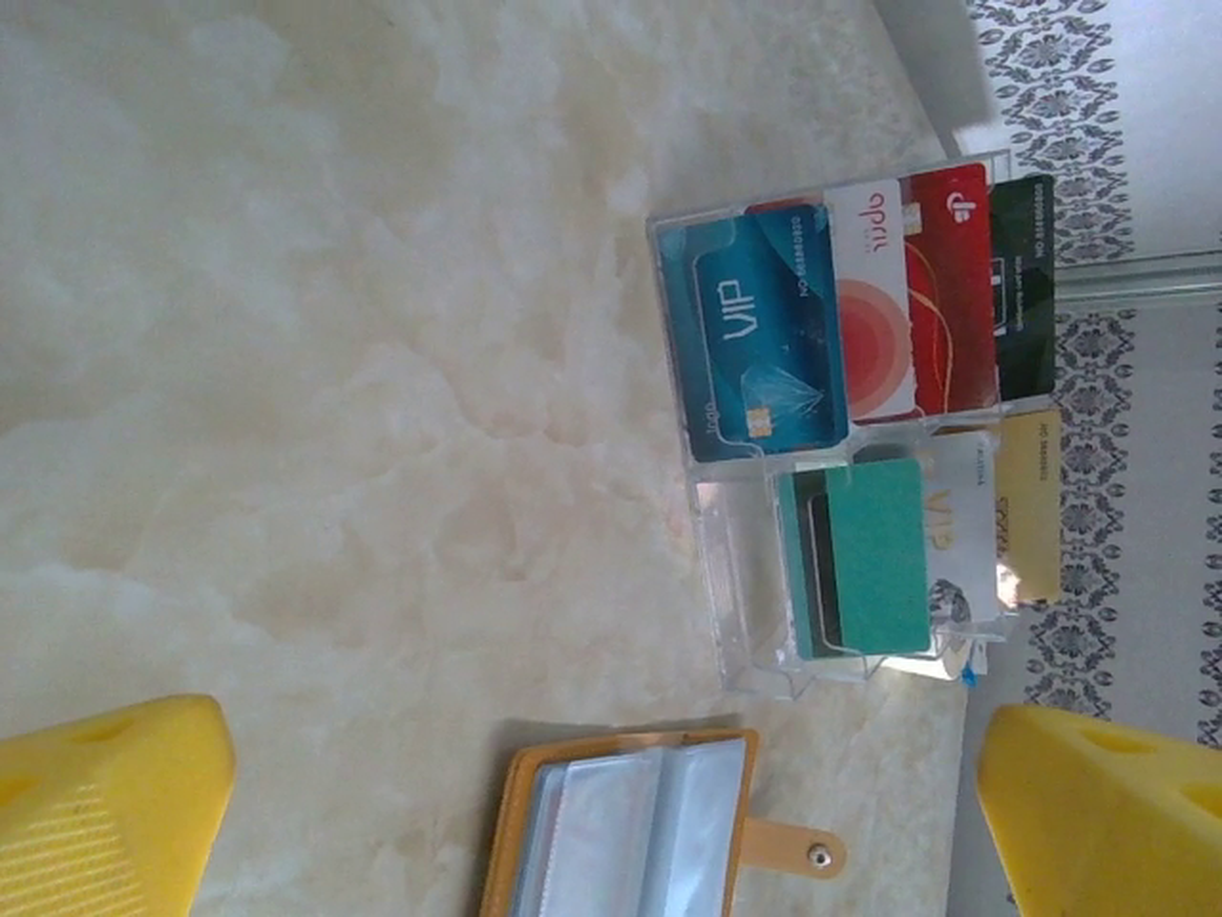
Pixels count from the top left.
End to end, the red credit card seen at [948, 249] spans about 0.09 metres.
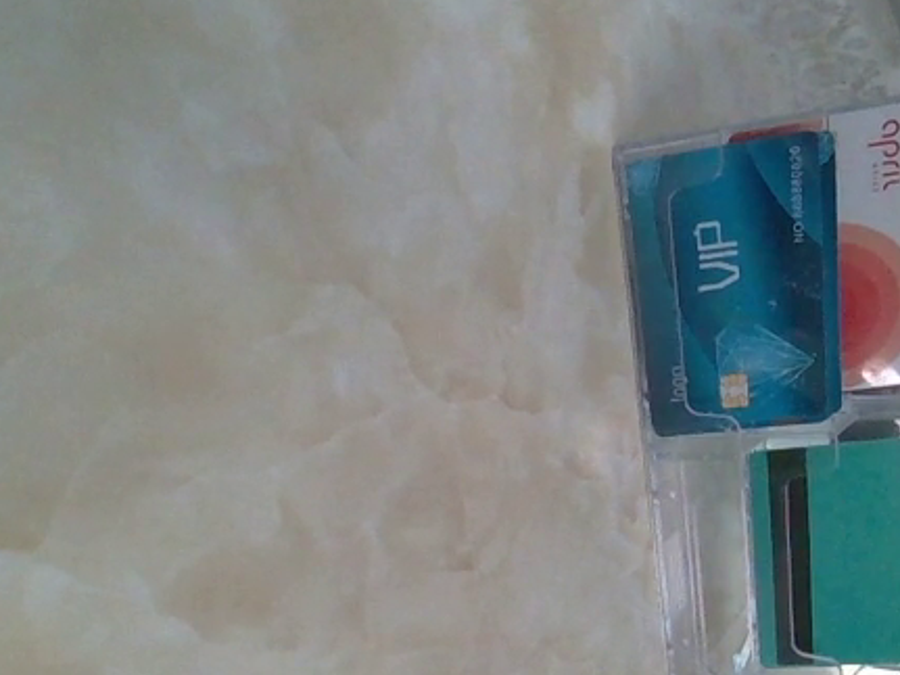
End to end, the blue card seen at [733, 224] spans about 0.09 metres.
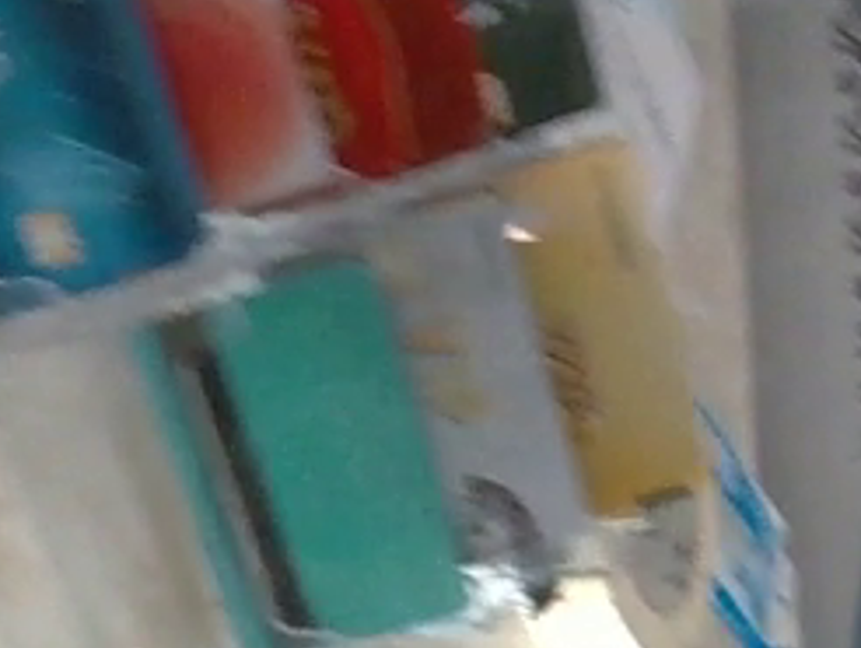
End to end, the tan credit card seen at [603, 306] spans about 0.08 metres.
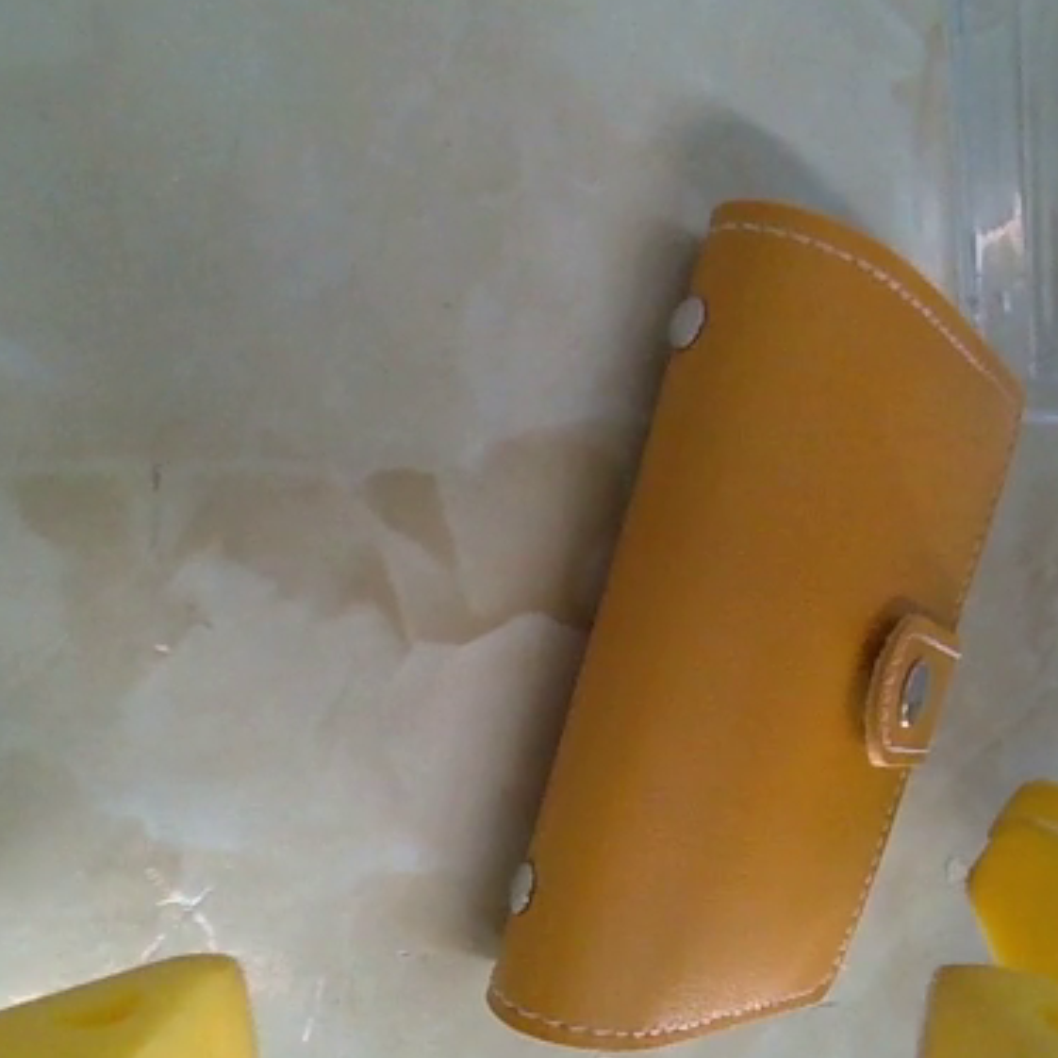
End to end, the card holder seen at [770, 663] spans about 0.10 metres.
